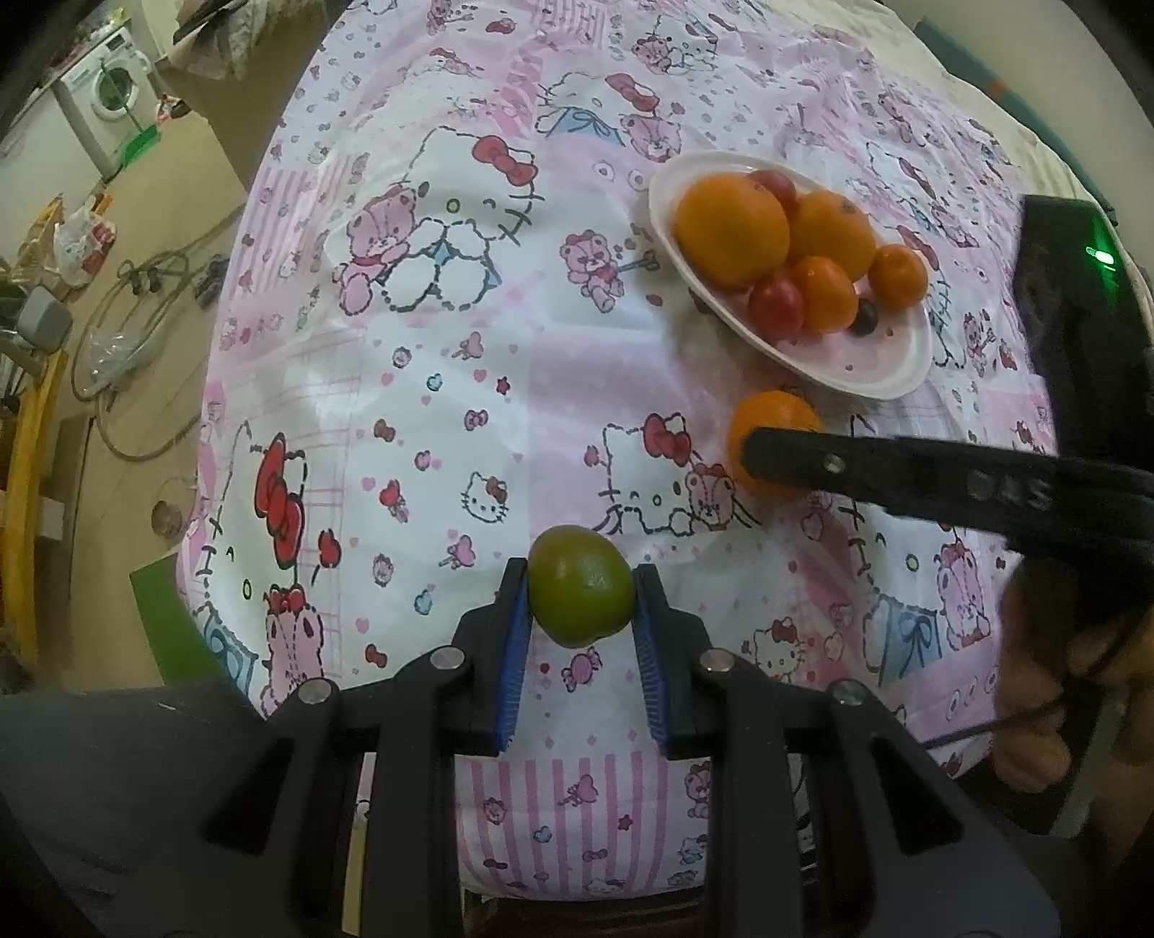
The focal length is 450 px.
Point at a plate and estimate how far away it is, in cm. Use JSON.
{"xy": [883, 366], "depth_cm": 20.9}
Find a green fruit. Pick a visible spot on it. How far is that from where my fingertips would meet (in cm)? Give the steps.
Where the fingertips would meet: pixel (578, 579), depth ~ 13.1 cm
Green fruit: pixel (578, 578), depth ~ 10.4 cm
Forward = object depth - fingertip depth = 10.4 - 13.1 = -2.7 cm
Right of the fingertips ~ 0.0 cm
Down from the fingertips ~ -0.7 cm
Total distance = sqrt(forward**2 + right**2 + down**2) = sqrt((-2.7)**2 + 0.0**2 + (-0.7)**2) = 2.8 cm
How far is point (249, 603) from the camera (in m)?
0.153
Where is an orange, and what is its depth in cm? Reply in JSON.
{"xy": [730, 229], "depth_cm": 18.1}
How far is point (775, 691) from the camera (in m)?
0.065
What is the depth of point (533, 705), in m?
0.140
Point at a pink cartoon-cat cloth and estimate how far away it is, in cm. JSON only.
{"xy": [462, 353], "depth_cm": 17.4}
